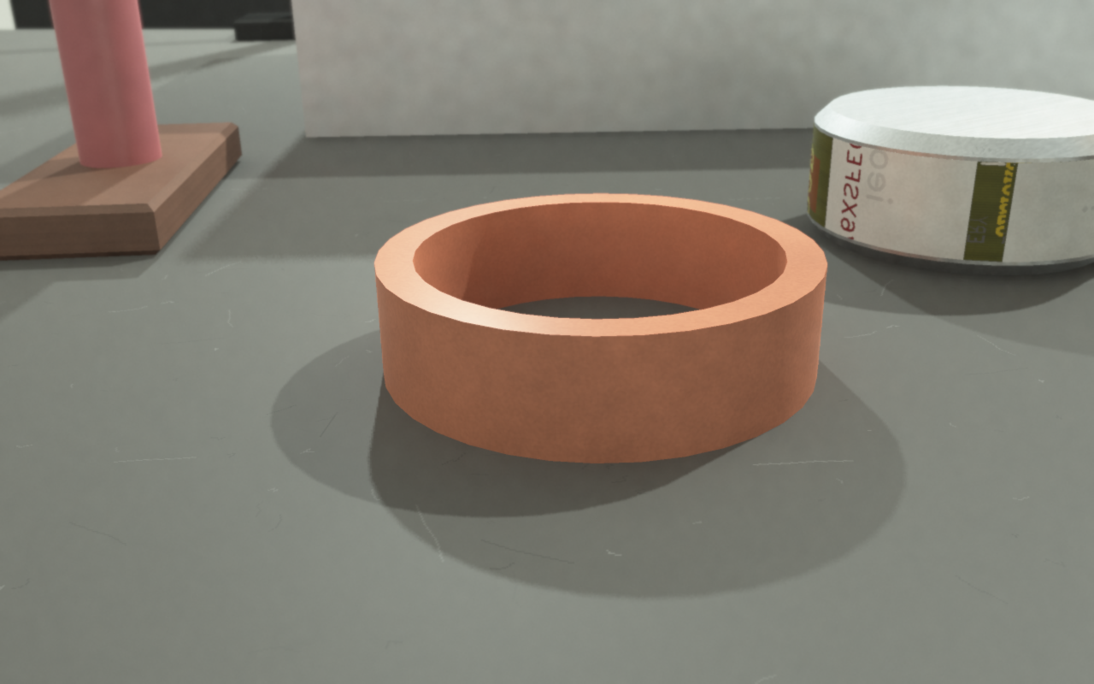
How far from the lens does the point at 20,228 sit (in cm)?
28.9

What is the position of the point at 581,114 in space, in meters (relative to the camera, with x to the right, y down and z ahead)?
(0.014, -0.095, 0.437)

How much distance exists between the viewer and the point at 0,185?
0.374 metres

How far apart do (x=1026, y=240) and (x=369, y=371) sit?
16.3 cm

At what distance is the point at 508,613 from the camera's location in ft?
0.475

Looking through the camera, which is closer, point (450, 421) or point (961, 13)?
point (450, 421)

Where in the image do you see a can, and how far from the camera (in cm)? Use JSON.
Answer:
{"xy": [957, 179], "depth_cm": 25.6}

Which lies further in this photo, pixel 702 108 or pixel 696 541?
pixel 702 108

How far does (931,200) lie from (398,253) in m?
0.135

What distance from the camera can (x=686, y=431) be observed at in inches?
7.18

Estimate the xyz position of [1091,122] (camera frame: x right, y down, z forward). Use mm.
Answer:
(140, -56, 269)

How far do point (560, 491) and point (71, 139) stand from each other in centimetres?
35.8

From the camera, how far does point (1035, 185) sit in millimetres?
253

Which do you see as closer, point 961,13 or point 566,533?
point 566,533

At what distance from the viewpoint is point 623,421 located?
0.589 feet

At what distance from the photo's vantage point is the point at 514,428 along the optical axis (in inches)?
7.23

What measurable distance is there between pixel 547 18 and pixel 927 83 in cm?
15.9

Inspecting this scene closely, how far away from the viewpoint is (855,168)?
0.274 m
